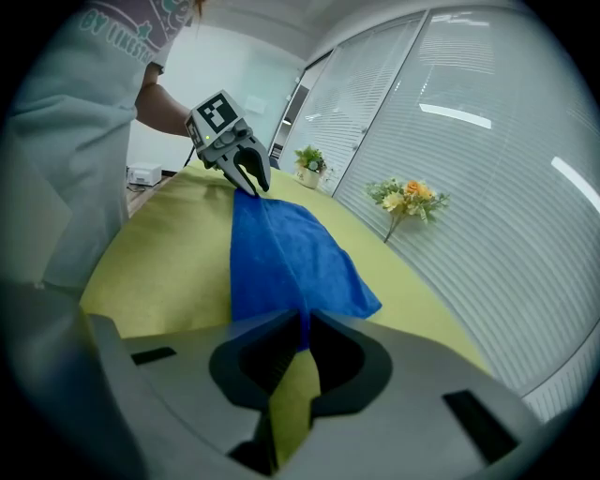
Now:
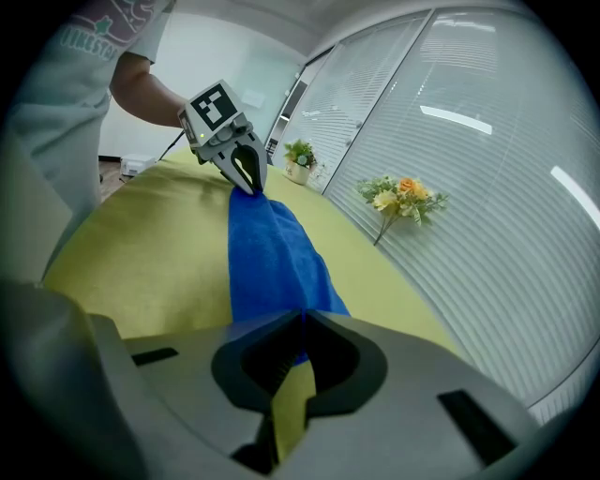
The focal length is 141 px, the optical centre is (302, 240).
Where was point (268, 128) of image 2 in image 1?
[272, 133]
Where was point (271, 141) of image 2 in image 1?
[275, 145]
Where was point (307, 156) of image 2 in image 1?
[317, 161]
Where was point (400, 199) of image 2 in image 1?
[407, 199]
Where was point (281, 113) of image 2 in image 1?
[284, 118]
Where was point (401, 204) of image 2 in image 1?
[408, 205]
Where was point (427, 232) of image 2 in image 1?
[433, 229]
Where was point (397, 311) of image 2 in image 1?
[411, 299]
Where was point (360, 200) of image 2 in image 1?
[369, 201]
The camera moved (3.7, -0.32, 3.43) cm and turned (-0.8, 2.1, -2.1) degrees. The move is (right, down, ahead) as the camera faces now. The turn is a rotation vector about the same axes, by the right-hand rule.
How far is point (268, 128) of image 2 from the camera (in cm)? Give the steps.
Match in image 1: (272, 133)
Lens distortion: too large to triangulate
Estimated depth: about 181.0 cm
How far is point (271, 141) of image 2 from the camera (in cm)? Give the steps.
Match in image 1: (275, 145)
Lens distortion: too large to triangulate
Estimated depth: about 200.2 cm
